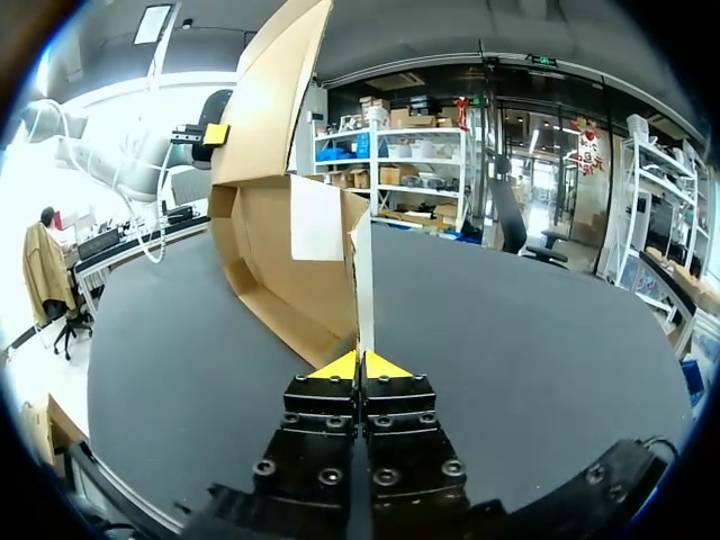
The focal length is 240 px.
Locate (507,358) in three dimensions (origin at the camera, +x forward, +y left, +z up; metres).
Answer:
(0.182, -0.137, -0.083)

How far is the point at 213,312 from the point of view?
0.846ft

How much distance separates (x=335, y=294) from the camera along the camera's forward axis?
0.652 feet

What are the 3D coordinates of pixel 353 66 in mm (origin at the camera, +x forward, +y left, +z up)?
(2619, 138, 3103)

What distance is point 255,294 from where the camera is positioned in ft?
0.97

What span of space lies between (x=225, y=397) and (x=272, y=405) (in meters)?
0.04

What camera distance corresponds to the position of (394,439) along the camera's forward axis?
0.199 feet

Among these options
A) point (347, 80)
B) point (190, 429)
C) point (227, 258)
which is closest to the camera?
point (190, 429)

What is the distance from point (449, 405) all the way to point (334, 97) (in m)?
4.53

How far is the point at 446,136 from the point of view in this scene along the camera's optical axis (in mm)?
2265

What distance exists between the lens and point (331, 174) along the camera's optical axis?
328.5 centimetres

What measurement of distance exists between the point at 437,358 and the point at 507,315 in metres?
0.12

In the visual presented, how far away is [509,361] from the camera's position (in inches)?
6.99

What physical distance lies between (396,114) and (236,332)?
293.0 cm

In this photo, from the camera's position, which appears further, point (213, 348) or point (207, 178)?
point (207, 178)

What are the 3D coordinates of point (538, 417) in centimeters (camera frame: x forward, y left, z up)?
(11.6, -13.4, -11.2)

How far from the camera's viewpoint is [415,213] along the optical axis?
2.82m

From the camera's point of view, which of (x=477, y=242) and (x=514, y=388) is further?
(x=477, y=242)

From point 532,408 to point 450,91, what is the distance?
4.52 meters

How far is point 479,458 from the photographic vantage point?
0.10 meters

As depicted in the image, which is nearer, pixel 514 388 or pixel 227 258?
pixel 514 388

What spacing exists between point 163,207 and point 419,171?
282.2 centimetres

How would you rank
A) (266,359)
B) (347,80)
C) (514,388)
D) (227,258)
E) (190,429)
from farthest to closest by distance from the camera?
(347,80) → (227,258) → (266,359) → (514,388) → (190,429)
